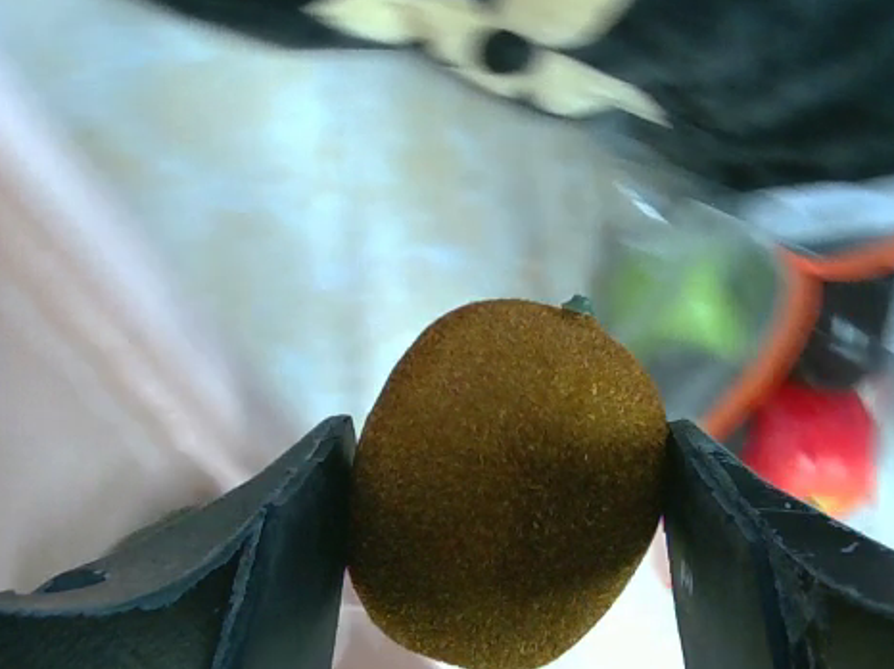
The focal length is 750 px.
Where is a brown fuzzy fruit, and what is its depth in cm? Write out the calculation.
Pixel: (507, 484)
Opposite edges: (353, 476), (659, 496)
Span in pixels = √((659 - 353)² + (496 - 476)²) = 307 px
Actual span ≈ 5.5 cm
Depth = focal length · actual span / span in pixels = 750 · 5.5 / 307 = 13.4 cm
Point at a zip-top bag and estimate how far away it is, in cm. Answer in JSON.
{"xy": [843, 365], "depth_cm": 32.5}
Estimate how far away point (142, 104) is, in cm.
29.8
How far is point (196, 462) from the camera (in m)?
0.303
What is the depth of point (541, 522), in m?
0.125
